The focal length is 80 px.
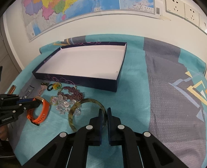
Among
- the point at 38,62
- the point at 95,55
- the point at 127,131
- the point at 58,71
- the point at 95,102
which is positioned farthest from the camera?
the point at 38,62

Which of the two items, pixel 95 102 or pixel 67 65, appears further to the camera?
pixel 67 65

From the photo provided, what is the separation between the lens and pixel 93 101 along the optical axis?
13.2 centimetres

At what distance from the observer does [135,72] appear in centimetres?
19.1

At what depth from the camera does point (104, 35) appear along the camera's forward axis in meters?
0.318

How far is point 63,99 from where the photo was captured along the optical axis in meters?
0.154

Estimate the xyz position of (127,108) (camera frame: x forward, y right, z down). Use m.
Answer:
(0.131, 0.040, 0.040)

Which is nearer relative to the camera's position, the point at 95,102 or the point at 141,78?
the point at 95,102

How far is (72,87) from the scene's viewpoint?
0.179m

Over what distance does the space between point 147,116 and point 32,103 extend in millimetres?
237

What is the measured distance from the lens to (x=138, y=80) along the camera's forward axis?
0.171 m

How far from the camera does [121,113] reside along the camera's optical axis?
0.127 m

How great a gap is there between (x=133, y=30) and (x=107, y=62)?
0.648 feet

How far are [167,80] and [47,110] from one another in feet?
0.892

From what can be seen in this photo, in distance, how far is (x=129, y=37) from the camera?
287 millimetres

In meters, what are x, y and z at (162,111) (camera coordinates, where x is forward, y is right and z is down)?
(0.115, 0.104, 0.045)

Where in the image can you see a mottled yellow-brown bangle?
[74, 108]

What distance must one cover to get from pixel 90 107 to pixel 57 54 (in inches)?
12.49
